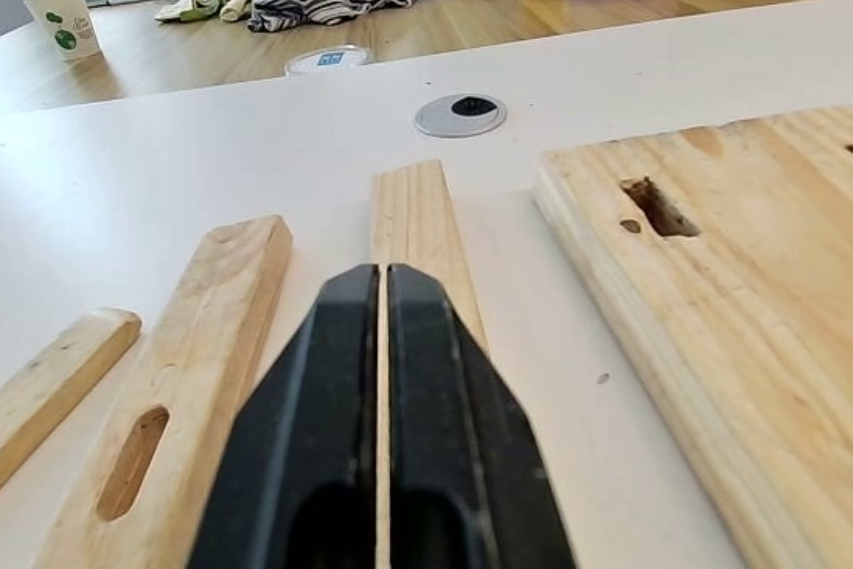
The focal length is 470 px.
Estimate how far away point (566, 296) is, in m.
0.174
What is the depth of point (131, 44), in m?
0.626
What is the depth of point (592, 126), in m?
0.269
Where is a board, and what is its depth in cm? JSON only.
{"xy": [706, 237], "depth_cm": 15.7}
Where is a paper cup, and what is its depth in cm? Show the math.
Position in the image: (56, 6)
Edges: (43, 29), (89, 14)
Size in pixels = sqrt((89 - 43)**2 + (29 - 14)**2) = 48 px
Physical size ~ 5.9 cm
Depth = focal length * physical size / size in pixels = 470 * 5.9 / 48 = 57.8 cm
